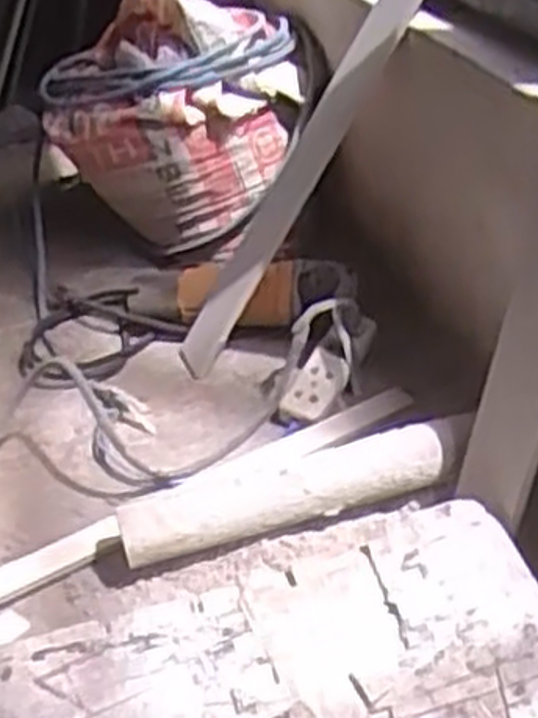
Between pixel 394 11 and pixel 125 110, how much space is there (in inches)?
12.33

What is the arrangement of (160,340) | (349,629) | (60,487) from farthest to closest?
(160,340)
(60,487)
(349,629)

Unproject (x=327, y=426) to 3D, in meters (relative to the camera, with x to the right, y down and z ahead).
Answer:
(0.052, 0.060, 0.981)

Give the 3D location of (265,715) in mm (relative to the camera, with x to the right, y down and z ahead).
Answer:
(-3, 235, 727)

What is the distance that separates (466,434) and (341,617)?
19.1 cm

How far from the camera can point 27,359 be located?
45.32 inches

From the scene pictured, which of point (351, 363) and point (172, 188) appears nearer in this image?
point (351, 363)

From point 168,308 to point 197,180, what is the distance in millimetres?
148

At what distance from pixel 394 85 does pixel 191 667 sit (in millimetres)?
544

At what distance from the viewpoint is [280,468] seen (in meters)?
0.859

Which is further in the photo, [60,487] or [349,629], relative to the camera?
[60,487]

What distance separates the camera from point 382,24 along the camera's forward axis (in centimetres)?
98.1

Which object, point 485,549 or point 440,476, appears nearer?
point 485,549

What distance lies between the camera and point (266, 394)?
1036 mm

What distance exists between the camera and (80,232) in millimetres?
1408

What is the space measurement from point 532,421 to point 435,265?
225mm

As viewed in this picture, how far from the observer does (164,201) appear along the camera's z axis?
3.954 feet

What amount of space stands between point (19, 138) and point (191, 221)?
48.2 centimetres

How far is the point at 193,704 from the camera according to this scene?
73.8cm

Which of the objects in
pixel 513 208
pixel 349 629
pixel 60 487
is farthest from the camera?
pixel 60 487

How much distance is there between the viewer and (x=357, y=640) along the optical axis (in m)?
0.760

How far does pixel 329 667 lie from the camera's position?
0.746m

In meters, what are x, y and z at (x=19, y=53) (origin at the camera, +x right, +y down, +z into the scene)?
(-0.366, -0.448, 1.588)
